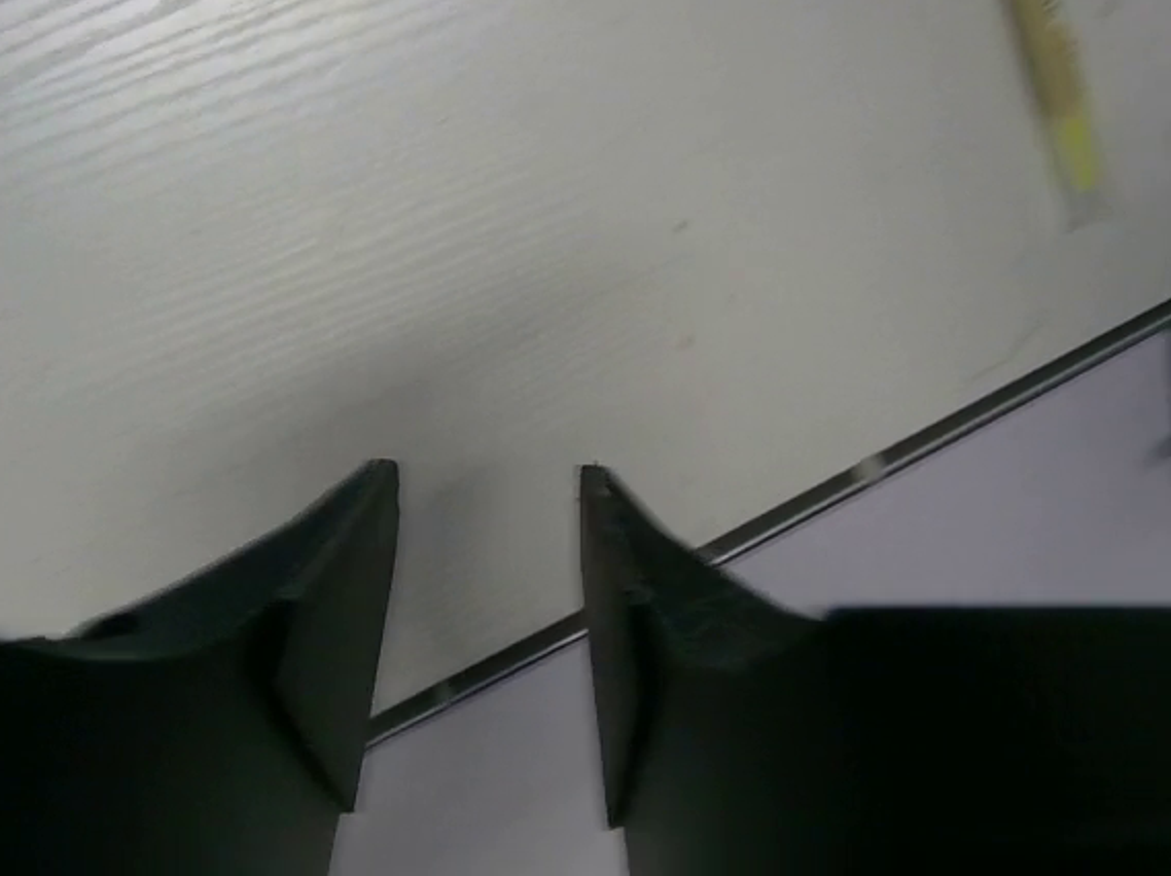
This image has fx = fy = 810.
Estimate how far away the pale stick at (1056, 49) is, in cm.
26.0
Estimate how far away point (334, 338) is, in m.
0.220
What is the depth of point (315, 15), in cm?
19.8
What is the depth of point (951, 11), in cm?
23.9
